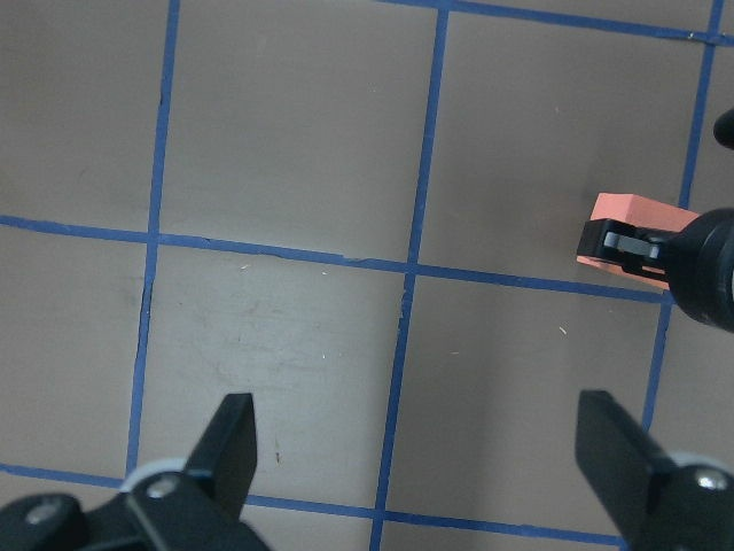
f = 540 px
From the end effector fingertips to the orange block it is 343 millimetres.
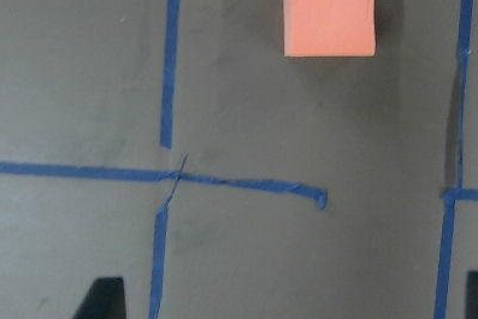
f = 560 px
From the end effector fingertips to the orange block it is 265 millimetres.
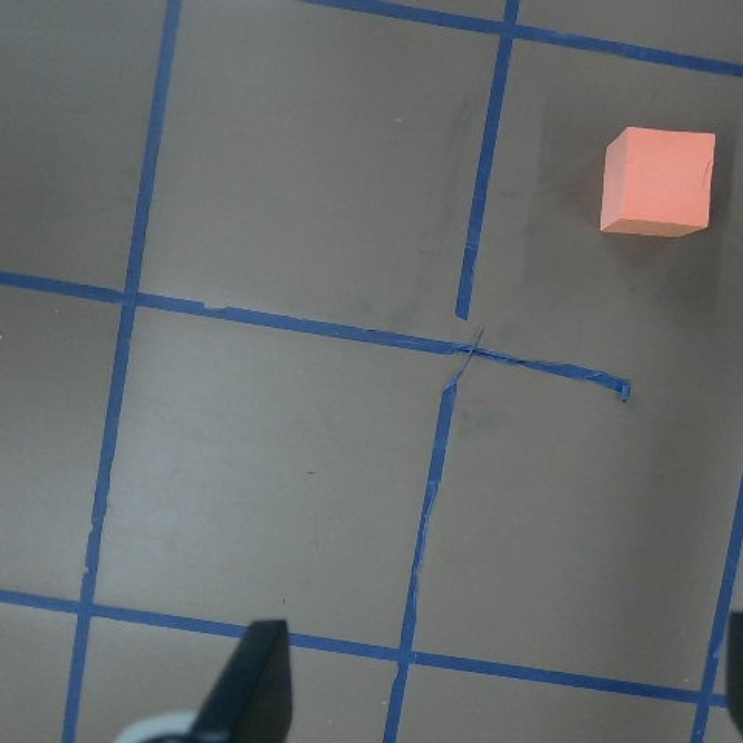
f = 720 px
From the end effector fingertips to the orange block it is 393 millimetres.
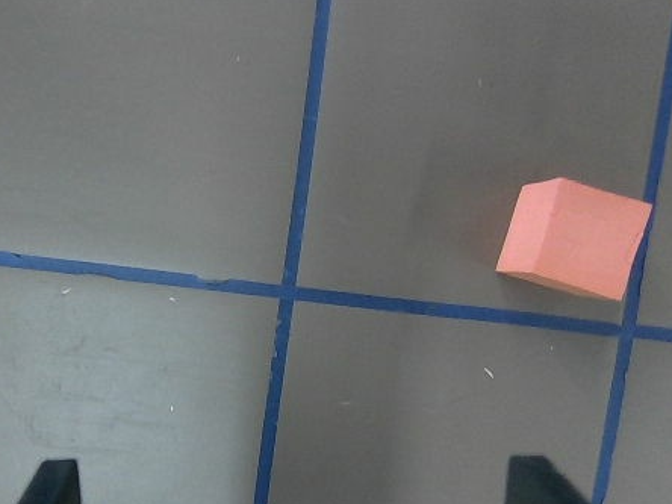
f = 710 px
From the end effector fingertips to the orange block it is 340 millimetres.
